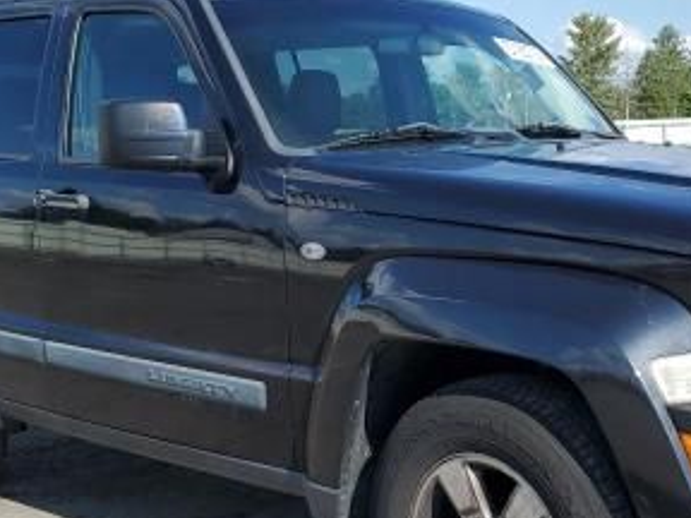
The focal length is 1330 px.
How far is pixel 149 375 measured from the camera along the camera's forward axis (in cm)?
434

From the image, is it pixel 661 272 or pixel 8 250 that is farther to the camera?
pixel 8 250

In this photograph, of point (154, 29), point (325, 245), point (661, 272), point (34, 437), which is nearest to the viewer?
point (661, 272)

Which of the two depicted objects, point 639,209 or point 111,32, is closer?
point 639,209

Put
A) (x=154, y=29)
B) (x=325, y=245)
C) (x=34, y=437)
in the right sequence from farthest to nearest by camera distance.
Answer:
(x=34, y=437)
(x=154, y=29)
(x=325, y=245)

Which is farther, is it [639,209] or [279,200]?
[279,200]

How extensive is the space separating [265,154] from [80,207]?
2.96 feet

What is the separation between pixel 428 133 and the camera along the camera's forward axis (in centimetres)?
420

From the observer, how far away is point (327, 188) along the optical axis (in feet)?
12.2

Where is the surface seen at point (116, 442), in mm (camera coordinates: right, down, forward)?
(-789, 634, 4624)

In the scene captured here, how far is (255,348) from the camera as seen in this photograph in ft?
13.0

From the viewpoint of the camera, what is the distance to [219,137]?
13.3 ft

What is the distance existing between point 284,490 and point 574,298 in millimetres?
1316

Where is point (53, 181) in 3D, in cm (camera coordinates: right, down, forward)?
(-100, -26, 471)

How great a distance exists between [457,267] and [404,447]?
500 millimetres

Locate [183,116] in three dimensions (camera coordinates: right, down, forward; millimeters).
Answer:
(-481, -422, 4084)

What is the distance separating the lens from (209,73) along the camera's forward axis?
4177mm

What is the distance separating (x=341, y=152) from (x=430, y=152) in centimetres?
26

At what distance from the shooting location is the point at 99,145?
4062 millimetres

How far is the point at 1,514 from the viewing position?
5.51 metres

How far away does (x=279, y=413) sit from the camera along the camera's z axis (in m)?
3.91

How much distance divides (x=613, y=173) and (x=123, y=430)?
197 centimetres

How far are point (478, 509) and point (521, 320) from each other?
529 millimetres
